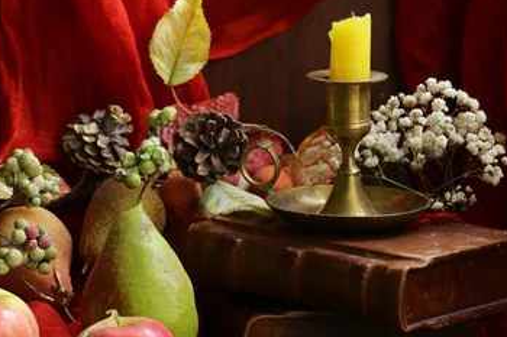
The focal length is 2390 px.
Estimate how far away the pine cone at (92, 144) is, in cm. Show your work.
Endpoints: (61, 140), (129, 141)
Actual size ~ 4.7 cm
Size in the image = sqrt((129 - 61)**2 + (141 - 140)**2) = 68 px
Depth = focal length * actual size / size in the image = 2390 * 4.7 / 68 = 165.2 cm
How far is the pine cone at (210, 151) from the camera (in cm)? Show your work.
Endpoints: (171, 145), (247, 145)
Actual size ~ 5.0 cm
Size in the image = 247 - 171 = 76 px
Depth = focal length * actual size / size in the image = 2390 * 5.0 / 76 = 157.2 cm
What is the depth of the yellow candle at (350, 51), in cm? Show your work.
Endpoints: (352, 15), (351, 82)
Actual size ~ 4.2 cm
Size in the image = sqrt((352 - 351)**2 + (82 - 15)**2) = 67 px
Depth = focal length * actual size / size in the image = 2390 * 4.2 / 67 = 149.8 cm
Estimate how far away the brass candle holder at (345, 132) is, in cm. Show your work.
Endpoints: (347, 80), (344, 216)
Actual size ~ 8.7 cm
Size in the image = sqrt((347 - 344)**2 + (216 - 80)**2) = 136 px
Depth = focal length * actual size / size in the image = 2390 * 8.7 / 136 = 152.9 cm
